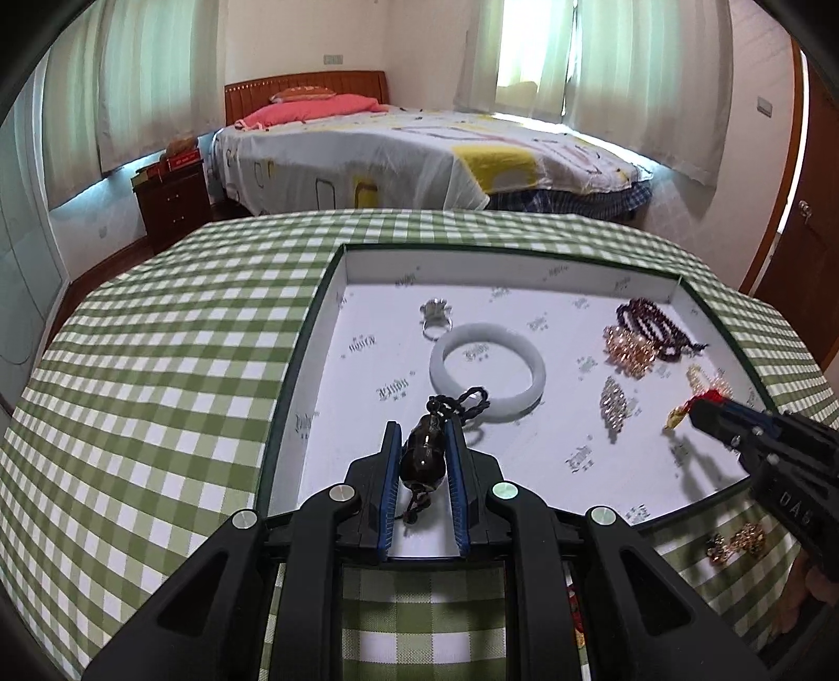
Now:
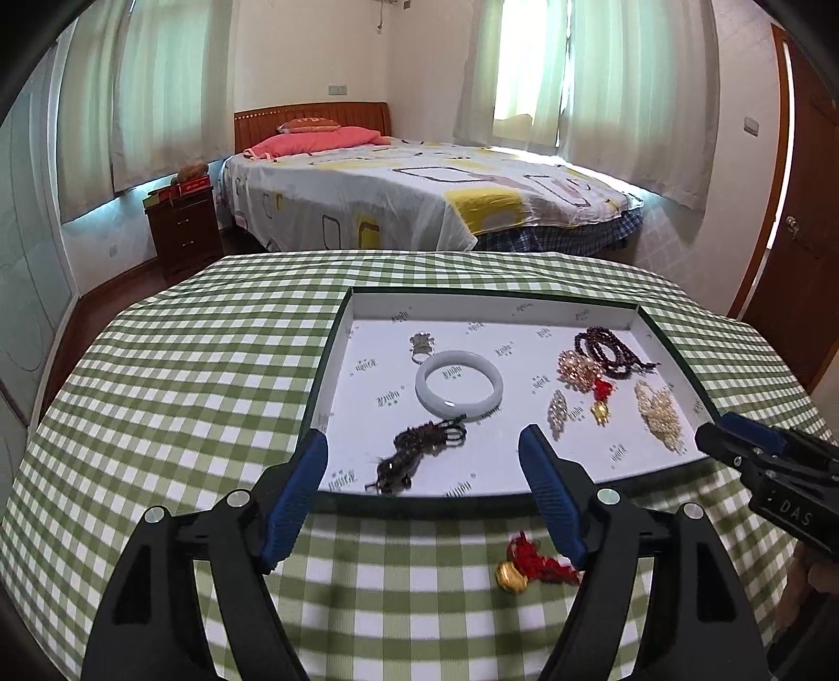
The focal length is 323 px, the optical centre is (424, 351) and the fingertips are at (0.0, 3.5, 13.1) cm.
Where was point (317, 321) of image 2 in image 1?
[301, 288]
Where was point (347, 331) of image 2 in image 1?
[338, 299]
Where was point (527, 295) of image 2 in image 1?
[558, 257]
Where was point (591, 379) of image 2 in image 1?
[644, 361]
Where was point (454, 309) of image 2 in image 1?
[473, 271]
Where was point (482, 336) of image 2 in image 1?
[508, 306]
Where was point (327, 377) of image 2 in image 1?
[310, 363]
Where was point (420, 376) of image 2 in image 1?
[436, 357]
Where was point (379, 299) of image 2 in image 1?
[379, 259]
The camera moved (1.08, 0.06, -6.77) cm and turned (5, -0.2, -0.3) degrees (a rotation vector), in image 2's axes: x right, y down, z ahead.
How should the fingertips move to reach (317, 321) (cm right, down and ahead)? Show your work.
In image 1: (301, 288)
Lens distortion: too large to triangulate
Depth ≈ 32.3 cm
Right of the camera ≈ -11.1 cm
Down from the camera ≈ -3.1 cm
Offset = (right, down, depth) - fingertips = (-11.1, -3.1, 32.3) - (0.0, 3.5, 13.1) = (-11.1, -6.6, 19.2) cm
Between the fingers? no
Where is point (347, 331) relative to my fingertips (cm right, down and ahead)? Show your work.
In image 1: (338, 299)
Lens distortion: small
Corrected for the turn = (338, 299) rotated by (-5, 0.2, 0.3) degrees = (340, 327)
Disparity in x = 340 - 347 = -7 px, too small to triangulate
Depth ≈ 29.4 cm
Right of the camera = (x - centre x) · depth / focal length = (347 - 424) · 29.4 / 323 = -7.0 cm
Down from the camera = (y - centre y) · depth / focal length = (331 - 351) · 29.4 / 323 = -1.8 cm
Offset = (right, down, depth) - fingertips = (-7.0, -1.8, 29.4) - (0.0, 3.5, 13.1) = (-7.0, -5.3, 16.3) cm
Between the fingers? no
